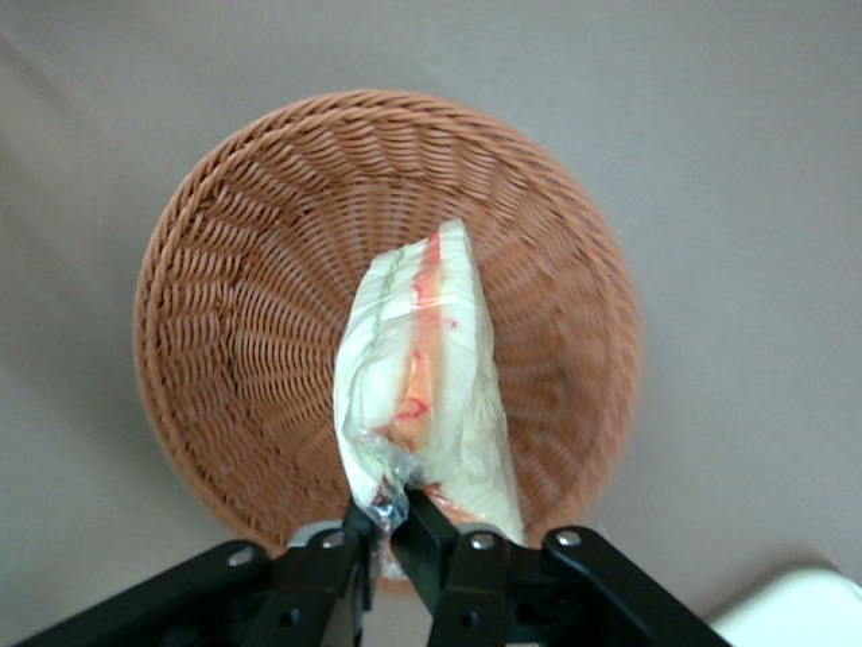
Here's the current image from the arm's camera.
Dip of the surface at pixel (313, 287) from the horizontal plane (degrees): 3 deg
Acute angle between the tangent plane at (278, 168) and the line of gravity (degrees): 30 deg
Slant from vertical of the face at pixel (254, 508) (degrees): 32 deg
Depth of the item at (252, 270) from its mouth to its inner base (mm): 48mm
